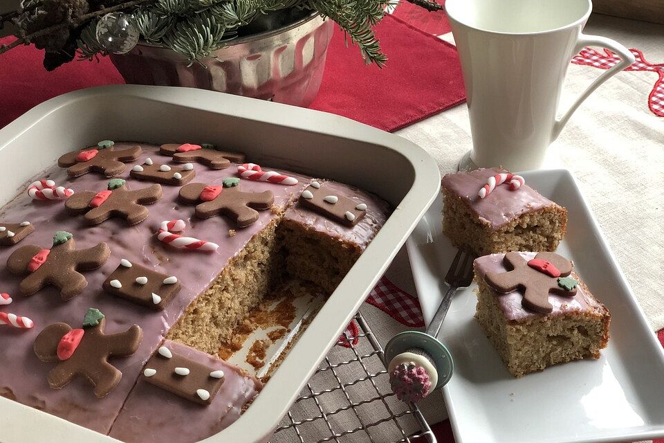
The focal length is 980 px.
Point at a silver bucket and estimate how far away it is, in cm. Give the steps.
Location: (243, 63)
Edge pixels: (121, 71), (324, 59)
Size in the image = sqrt((324 - 121)^2 + (71 - 59)^2) = 203 px
Physical size: about 15.9 cm
Distance = focal length * physical size / size in the image = 980 * 15.9 / 203 = 76.8 cm
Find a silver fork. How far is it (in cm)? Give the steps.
Location: (426, 343)
Edge pixels: (401, 399), (469, 253)
Size in the image = sqrt((469 - 401)^2 + (399 - 253)^2) = 161 px
Physical size: about 9.9 cm
Distance = focal length * physical size / size in the image = 980 * 9.9 / 161 = 60.3 cm
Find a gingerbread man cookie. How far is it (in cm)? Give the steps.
Location: (86, 352)
Edge pixels: (36, 354), (137, 348)
Size in the image = sqrt((137 - 36)^2 + (354 - 348)^2) = 101 px
Physical size: about 6.1 cm
Distance = focal length * physical size / size in the image = 980 * 6.1 / 101 = 59.2 cm
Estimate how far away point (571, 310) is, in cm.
62.3
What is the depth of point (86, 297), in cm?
62.1
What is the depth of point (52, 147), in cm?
74.6
